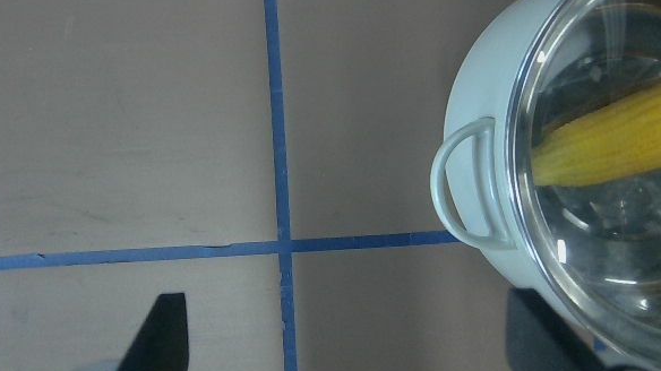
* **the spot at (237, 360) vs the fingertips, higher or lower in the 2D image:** lower
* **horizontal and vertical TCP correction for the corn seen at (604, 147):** right by 17.3 centimetres / up by 2.0 centimetres
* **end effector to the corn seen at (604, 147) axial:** 16.2 centimetres
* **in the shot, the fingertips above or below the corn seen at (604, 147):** below
